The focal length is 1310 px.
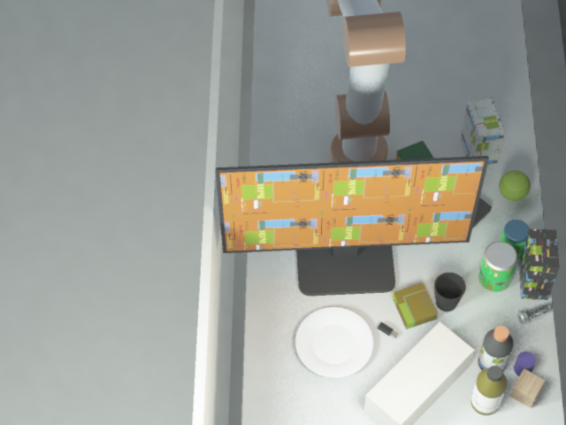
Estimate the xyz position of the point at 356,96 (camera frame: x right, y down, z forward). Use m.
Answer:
(0.160, -0.251, 2.854)

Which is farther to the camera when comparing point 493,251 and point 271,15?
point 271,15

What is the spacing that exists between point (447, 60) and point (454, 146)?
0.26m

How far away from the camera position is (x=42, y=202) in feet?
12.76

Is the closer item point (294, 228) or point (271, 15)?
point (294, 228)

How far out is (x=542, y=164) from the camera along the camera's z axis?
12.957ft

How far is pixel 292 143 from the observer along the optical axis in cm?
317.6

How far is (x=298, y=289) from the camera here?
2973 millimetres

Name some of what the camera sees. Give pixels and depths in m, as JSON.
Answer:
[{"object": "block", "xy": [527, 388], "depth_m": 2.792}, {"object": "plate", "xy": [334, 342], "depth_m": 2.901}]

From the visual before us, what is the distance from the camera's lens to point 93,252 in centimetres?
380.1

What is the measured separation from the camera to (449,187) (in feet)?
9.00

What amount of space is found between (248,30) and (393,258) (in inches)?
56.71

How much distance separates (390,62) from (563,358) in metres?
1.30

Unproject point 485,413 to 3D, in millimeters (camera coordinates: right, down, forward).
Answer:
(434, 430, 2807)

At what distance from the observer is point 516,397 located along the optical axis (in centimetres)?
282.5

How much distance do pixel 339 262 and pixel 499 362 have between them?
0.44m

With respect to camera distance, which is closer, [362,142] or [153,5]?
[362,142]

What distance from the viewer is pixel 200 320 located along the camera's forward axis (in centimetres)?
268.4
